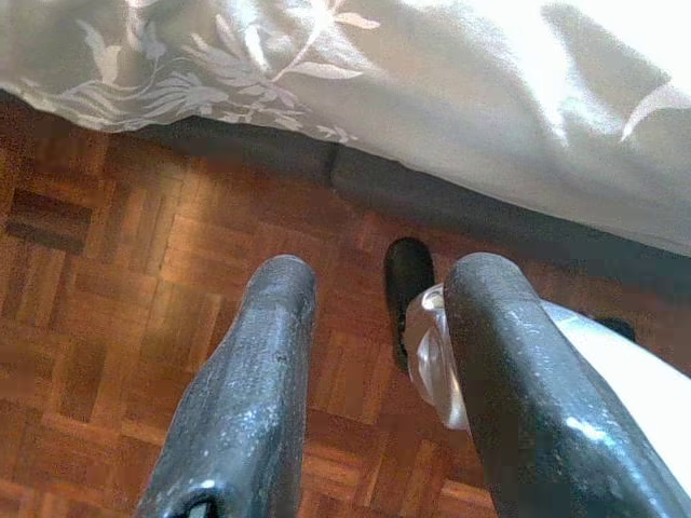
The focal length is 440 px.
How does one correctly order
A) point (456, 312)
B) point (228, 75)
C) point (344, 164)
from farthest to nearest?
point (344, 164), point (228, 75), point (456, 312)

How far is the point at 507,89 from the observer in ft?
0.77

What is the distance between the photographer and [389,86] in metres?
0.25

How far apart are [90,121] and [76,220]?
41.9cm

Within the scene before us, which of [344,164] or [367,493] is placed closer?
[344,164]

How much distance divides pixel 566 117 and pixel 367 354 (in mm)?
519

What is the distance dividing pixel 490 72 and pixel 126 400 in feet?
2.38

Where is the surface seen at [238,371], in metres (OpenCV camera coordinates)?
(-0.015, 0.016, 0.061)

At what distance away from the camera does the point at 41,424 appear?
2.375 feet

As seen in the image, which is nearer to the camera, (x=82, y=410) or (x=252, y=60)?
(x=252, y=60)

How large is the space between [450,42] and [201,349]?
61.2 cm

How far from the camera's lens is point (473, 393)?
0.273ft

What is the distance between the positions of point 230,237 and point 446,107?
504mm

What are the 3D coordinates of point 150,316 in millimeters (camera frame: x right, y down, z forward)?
(-311, 94, 704)

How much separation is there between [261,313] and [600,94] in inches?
9.34

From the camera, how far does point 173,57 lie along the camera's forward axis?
268mm

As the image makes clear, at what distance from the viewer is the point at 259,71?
267 millimetres

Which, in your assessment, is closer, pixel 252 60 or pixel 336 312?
pixel 252 60

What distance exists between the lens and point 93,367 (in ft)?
2.34

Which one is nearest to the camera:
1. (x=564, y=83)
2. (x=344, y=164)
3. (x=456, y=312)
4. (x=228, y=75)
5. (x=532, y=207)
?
(x=456, y=312)

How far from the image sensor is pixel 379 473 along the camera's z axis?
701mm

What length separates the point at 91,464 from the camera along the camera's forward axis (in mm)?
718

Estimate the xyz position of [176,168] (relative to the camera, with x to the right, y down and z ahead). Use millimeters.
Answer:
(-264, -143, 692)
